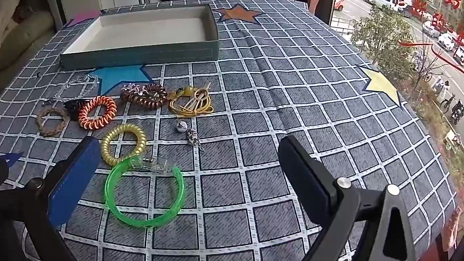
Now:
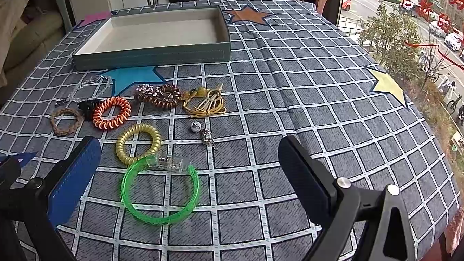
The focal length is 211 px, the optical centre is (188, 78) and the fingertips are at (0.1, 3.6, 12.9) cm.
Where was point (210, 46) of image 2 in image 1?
[198, 44]
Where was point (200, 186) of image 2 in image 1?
[185, 188]
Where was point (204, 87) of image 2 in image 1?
[191, 86]
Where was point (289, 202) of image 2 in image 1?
[278, 205]
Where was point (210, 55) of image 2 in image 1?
[198, 53]
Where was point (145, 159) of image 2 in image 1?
[129, 160]
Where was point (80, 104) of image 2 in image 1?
[66, 104]
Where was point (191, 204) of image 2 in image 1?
[175, 207]
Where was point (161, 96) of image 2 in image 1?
[147, 96]
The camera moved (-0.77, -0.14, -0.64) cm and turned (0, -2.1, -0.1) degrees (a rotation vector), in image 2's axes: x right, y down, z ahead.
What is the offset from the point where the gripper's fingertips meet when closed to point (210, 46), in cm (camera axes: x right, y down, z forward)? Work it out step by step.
Match in image 1: (198, 44)
Lens distortion: small
With the camera's turn undone = (198, 44) rotated by (0, 2.1, 0.1) degrees = (206, 44)
Disparity in x = 206 - 210 = -4 px, too small to triangulate
Depth ≈ 33.4 cm
Right of the camera = (x - centre x) × depth / focal length = (210 - 188) × 33.4 / 211 = 3.5 cm
Down from the camera = (y - centre y) × depth / focal length = (46 - 78) × 33.4 / 211 = -5.1 cm
Offset = (right, down, depth) - fingertips = (3.5, -5.1, 33.4) - (0.1, 3.6, 12.9) = (3.4, -8.7, 20.5) cm
If I closed now, would that point be between the fingertips? no
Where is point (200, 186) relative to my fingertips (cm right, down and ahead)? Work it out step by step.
Match in image 1: (185, 188)
Lens distortion: too large to triangulate
Depth ≈ 18.3 cm
Right of the camera ≈ 1.2 cm
Down from the camera ≈ 10.4 cm
Offset = (right, down, depth) - fingertips = (1.2, 10.4, 18.3) - (0.1, 3.6, 12.9) = (1.1, 6.8, 5.4) cm
If I closed now, would that point be between the fingertips? no
